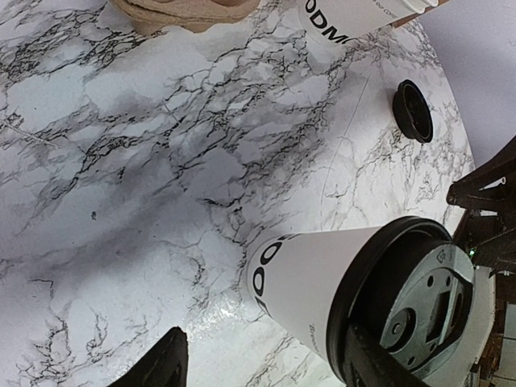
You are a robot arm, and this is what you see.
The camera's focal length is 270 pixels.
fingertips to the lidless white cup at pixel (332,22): 26.4 centimeters.
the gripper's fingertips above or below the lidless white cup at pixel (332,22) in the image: Below.
